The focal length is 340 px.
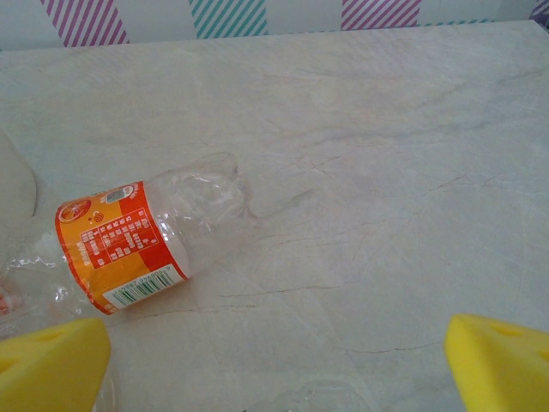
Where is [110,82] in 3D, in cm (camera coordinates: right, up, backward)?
(-16.4, 12.7, -34.1)

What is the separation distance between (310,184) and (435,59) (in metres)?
0.205

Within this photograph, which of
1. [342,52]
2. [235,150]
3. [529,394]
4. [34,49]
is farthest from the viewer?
[34,49]

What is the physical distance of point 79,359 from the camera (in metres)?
0.081

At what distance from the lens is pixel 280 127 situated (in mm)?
271

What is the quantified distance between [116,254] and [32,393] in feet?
0.276

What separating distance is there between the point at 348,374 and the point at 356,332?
0.77 inches

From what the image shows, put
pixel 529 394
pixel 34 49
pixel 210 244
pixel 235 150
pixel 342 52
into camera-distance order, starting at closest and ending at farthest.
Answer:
pixel 529 394, pixel 210 244, pixel 235 150, pixel 342 52, pixel 34 49

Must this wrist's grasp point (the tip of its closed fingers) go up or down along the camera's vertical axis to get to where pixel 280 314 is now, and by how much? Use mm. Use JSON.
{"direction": "down", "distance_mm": 19}

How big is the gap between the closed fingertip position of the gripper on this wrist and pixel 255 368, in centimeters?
7.3

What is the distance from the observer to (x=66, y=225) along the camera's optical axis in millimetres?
147

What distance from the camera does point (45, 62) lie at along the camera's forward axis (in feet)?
1.262

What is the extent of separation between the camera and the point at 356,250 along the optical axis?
191 millimetres

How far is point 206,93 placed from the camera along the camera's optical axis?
314 millimetres

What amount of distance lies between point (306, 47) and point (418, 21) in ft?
0.480

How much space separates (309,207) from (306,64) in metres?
0.187

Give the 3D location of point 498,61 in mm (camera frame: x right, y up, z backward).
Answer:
(211, 135, -309)

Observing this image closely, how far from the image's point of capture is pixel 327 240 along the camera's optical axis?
7.73 inches

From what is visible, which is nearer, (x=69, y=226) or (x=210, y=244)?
(x=69, y=226)

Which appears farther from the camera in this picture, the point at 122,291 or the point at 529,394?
the point at 122,291

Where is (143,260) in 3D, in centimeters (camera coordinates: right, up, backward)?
(-5.6, -2.4, -14.9)

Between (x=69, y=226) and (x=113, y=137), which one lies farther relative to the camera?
(x=113, y=137)

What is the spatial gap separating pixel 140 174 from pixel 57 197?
59mm

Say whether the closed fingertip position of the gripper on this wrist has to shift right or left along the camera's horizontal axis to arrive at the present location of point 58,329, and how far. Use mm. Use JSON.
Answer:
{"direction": "left", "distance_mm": 54}

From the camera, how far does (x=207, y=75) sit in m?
0.337

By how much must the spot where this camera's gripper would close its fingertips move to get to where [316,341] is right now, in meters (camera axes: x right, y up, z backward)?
(0.020, -0.029, -0.067)

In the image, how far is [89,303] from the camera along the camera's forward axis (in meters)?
0.164
